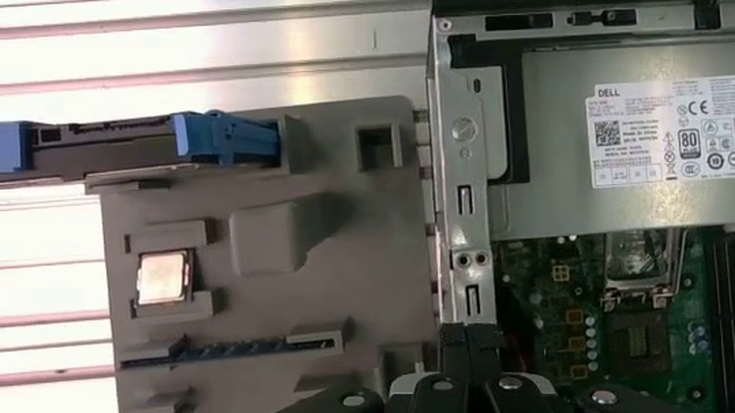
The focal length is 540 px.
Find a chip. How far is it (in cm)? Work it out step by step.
Pixel: (164, 271)
Opposite edges: (163, 252), (163, 303)
Apparent size = 303 - 252 = 51 px
Physical size ~ 3.3 cm
Depth = focal length * physical size / apparent size = 540 * 3.3 / 51 = 34.9 cm
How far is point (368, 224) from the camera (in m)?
0.37
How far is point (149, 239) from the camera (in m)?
0.36
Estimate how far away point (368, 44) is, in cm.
38.2
